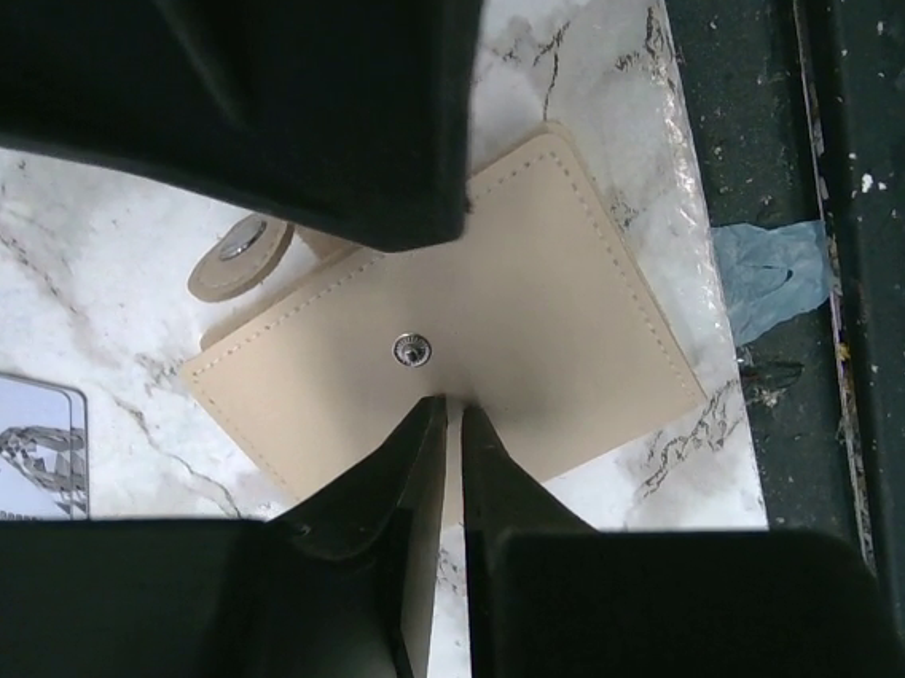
Operator: Do we move right or left to line up with the pale silver card?
Robot: Left.
Operator: What's the forward offset of the pale silver card from the fingertips along the tool axis? Round it. Say it as you would aloud.
Robot: One centimetre.
